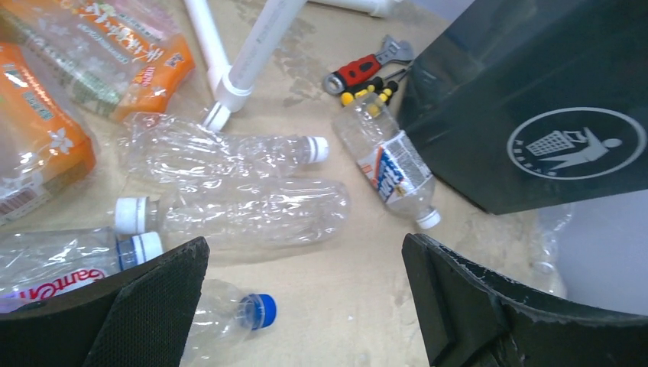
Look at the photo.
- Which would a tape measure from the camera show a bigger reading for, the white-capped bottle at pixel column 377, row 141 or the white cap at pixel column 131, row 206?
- The white-capped bottle
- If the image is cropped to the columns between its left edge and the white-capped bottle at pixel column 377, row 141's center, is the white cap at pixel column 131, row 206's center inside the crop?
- Yes
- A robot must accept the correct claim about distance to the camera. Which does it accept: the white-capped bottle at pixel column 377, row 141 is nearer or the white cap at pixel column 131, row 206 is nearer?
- The white cap is nearer
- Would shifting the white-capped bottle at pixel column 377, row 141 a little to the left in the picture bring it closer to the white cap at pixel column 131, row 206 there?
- Yes
